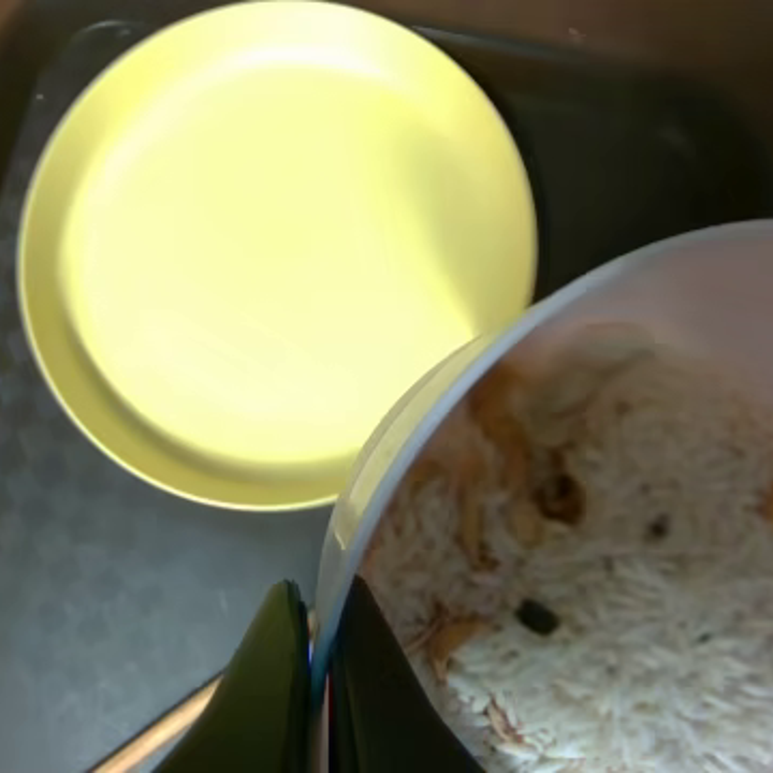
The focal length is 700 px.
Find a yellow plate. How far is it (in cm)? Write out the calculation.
Pixel: (280, 226)
Endpoints: (79, 425), (448, 56)
Span in pixels = √((448 − 79)² + (425 − 56)²) = 522 px
True span ≈ 19.1 cm
Depth = focal length × true span / span in pixels = 700 × 19.1 / 522 = 25.6 cm
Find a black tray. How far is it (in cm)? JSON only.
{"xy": [46, 591], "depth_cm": 26.5}
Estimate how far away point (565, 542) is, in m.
0.111
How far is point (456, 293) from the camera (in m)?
0.251
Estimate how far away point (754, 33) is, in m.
0.253
